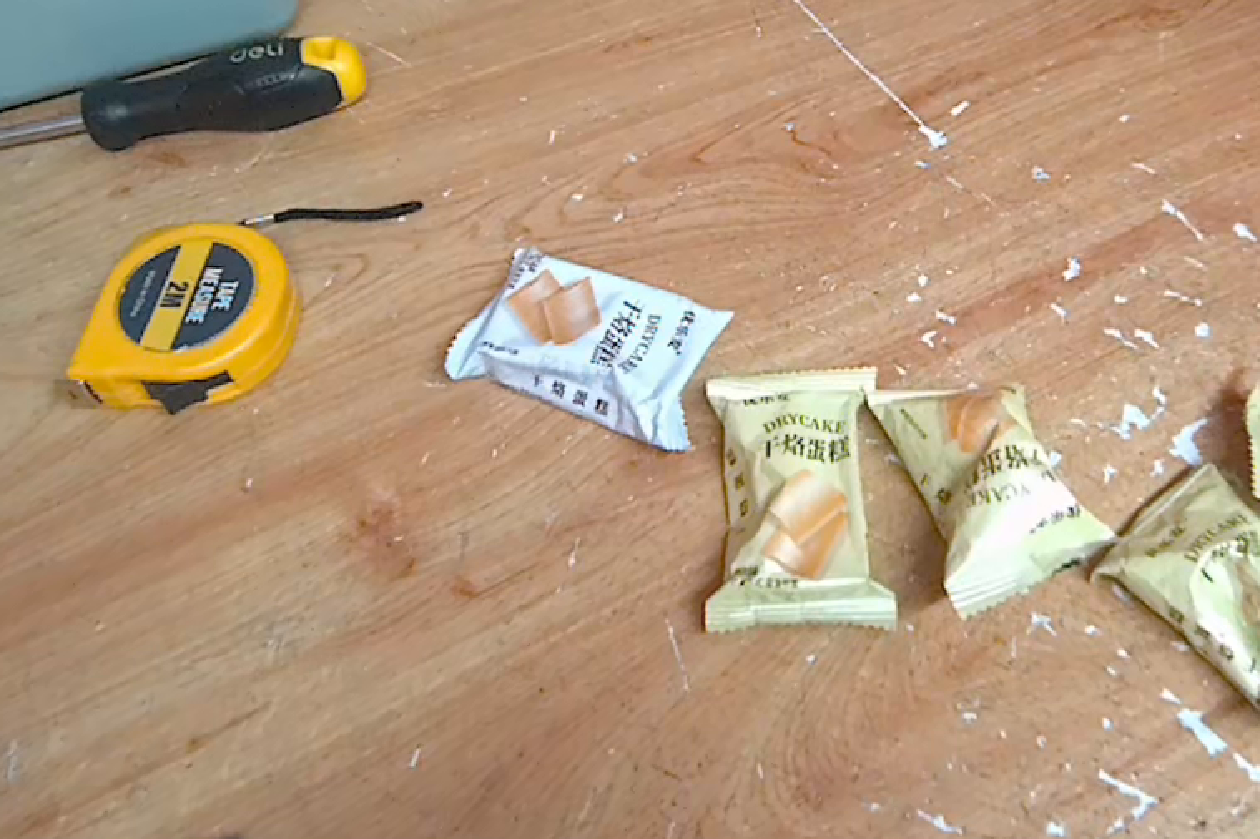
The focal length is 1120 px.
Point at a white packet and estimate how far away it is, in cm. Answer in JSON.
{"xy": [577, 338], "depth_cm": 36.0}
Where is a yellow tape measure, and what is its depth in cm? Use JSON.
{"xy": [190, 329], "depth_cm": 35.0}
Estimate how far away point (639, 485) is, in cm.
35.0
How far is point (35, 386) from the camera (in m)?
0.358
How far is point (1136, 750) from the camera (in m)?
0.310
